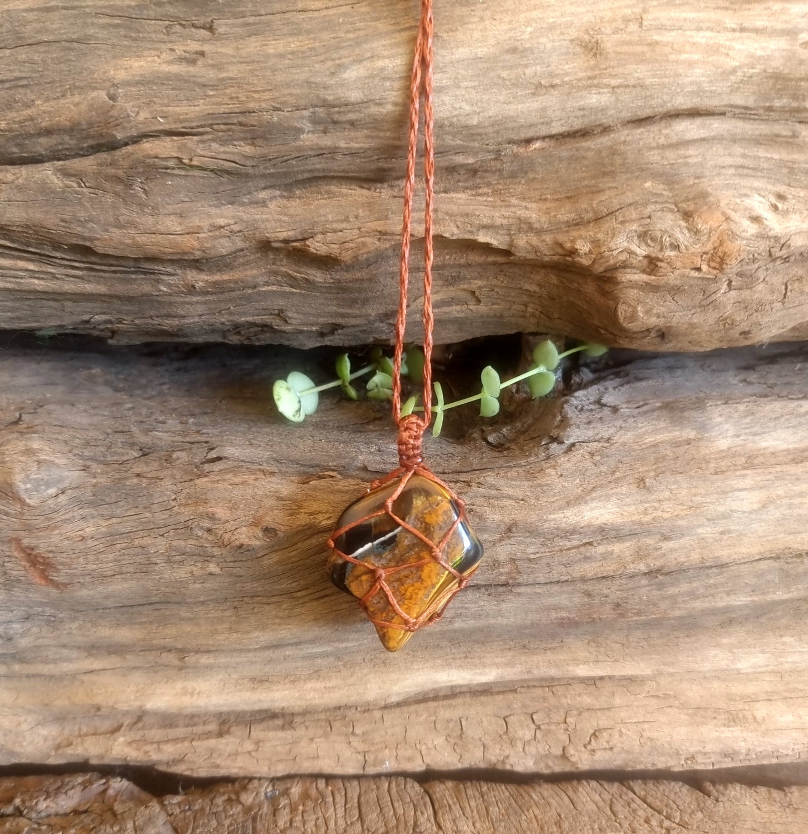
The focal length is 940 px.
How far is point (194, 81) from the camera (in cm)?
18.8
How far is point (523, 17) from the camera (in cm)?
18.9
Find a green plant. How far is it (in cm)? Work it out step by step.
Location: (412, 368)
Edge pixels: (275, 395), (605, 350)
Apparent span = sqrt((605 - 275)**2 + (395 - 350)**2) = 333 px
True span ~ 7.7 cm
Distance = focal length * true span / apparent span = 940 * 7.7 / 333 = 21.7 cm
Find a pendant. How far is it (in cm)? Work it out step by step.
Location: (404, 552)
Edge pixels: (385, 647), (424, 467)
Apparent span = sqrt((424 - 385)**2 + (647 - 467)**2) = 184 px
True span ~ 3.9 cm
Distance = focal length * true span / apparent span = 940 * 3.9 / 184 = 19.9 cm
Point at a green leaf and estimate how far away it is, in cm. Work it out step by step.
Location: (439, 410)
Edge pixels: (437, 436), (439, 383)
Apparent span = sqrt((439 - 437)**2 + (436 - 383)**2) = 53 px
True span ~ 1.2 cm
Distance = focal length * true span / apparent span = 940 * 1.2 / 53 = 21.3 cm
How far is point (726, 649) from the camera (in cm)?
22.7
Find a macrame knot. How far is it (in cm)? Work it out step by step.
Location: (410, 442)
Edge pixels: (410, 470), (411, 414)
Apparent span = sqrt((411 - 410)**2 + (470 - 414)**2) = 56 px
True span ~ 1.2 cm
Distance = focal length * true span / apparent span = 940 * 1.2 / 56 = 20.1 cm
